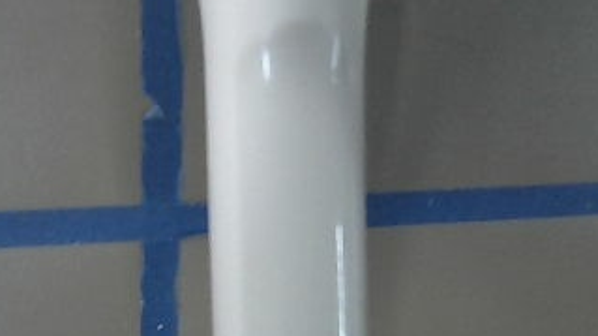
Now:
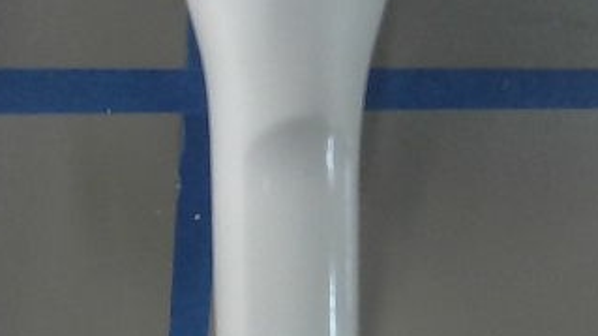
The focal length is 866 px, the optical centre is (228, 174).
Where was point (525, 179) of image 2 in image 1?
[456, 283]
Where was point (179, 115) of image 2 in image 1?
[139, 244]
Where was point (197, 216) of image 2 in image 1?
[160, 326]
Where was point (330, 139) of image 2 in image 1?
moved
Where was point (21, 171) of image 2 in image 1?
[3, 296]
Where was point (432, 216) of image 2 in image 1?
[372, 319]
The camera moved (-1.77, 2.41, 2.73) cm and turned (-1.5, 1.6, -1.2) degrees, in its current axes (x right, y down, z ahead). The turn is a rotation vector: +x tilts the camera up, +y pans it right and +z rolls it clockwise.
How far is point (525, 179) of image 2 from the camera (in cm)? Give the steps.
Match in image 1: (456, 283)
Lens distortion: small
Corrected for the turn = (456, 283) rotated by (1.5, -1.6, 1.2) degrees = (428, 264)
Parallax in x = 428 - 525 = -97 px
Pixels from centre = 428 - 228 = 200 px
Depth = (focal length * move right - pixels from centre * move ahead) / parallax = (866 * (-1.77) - 200 * 2.73) / (-97) = (-1532.82 - 546) / (-97) = -2078.82 / (-97) = 21.4 cm
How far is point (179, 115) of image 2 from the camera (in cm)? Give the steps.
Match in image 1: (139, 244)
Lens distortion: small
Corrected for the turn = (139, 244) rotated by (1.5, -1.6, 1.2) degrees = (113, 219)
Parallax in y = 219 - 115 = 104 px
Pixels from centre = 219 - 174 = 45 px
Depth = (focal length * move down - pixels from centre * move ahead) / parallax = (866 * 2.41 - 45 * 2.73) / 104 = (2087.06 - 122.85) / 104 = 1964.21 / 104 = 18.9 cm
